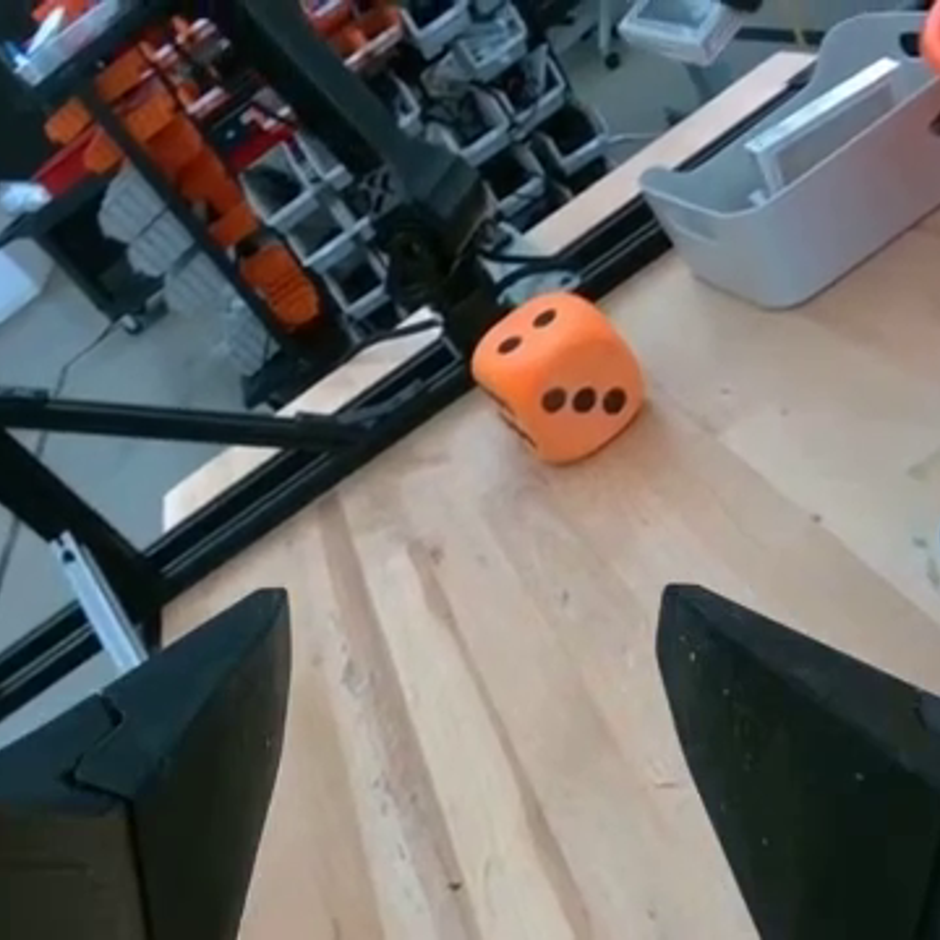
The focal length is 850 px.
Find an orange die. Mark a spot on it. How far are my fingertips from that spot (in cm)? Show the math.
Where the fingertips would meet: pixel (471, 619), depth ~ 10.9 cm
Orange die: pixel (557, 369), depth ~ 50.9 cm
Ahead = object depth - fingertip depth = 50.9 - 10.9 = 40.0 cm
Right of the fingertips ~ 9.1 cm
Down from the fingertips ~ -8.3 cm
Straight-line distance = sqrt(ahead**2 + right**2 + down**2) = sqrt(40.0**2 + 9.1**2 + (-8.3)**2) = 41.9 cm
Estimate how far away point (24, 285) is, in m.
4.986
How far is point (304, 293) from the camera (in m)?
2.668
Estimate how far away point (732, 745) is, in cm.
8.6
